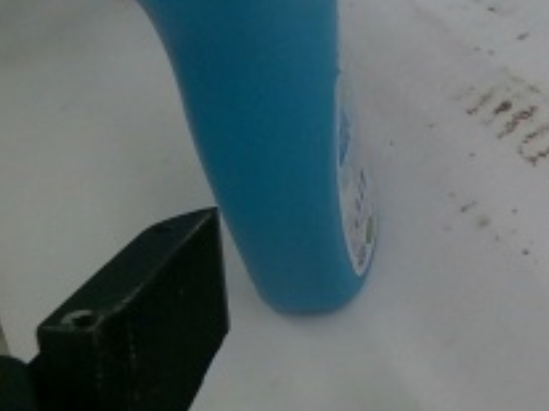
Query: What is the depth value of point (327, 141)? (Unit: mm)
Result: Roughly 162 millimeters.
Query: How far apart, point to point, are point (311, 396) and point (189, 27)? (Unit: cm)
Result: Around 13.3 centimeters, point to point.
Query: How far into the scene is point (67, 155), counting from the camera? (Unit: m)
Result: The camera is 0.316 meters from point (67, 155).
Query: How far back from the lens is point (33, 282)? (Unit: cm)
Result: Roughly 26.8 centimeters.
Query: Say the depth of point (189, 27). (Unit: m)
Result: About 0.128 meters.
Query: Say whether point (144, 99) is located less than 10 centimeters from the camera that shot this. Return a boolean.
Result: false
